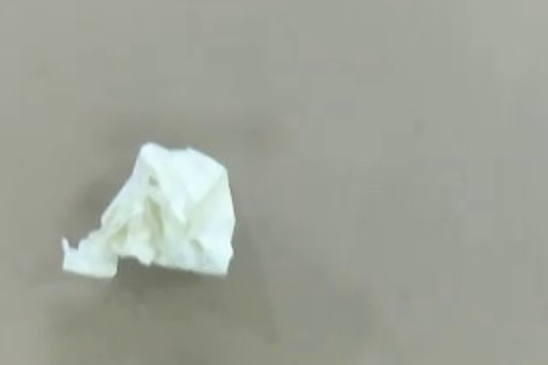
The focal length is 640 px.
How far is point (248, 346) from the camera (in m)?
0.32
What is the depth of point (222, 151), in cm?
31.1
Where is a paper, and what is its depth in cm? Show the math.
Location: (171, 215)
Edges: (149, 144), (149, 264)
Size in pixels = 264 − 144 = 120 px
Physical size ≈ 5.5 cm
Distance from the camera = focal length × physical size ÷ size in pixels = 640 × 5.5 ÷ 120 = 29.3 cm
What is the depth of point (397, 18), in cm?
31.9
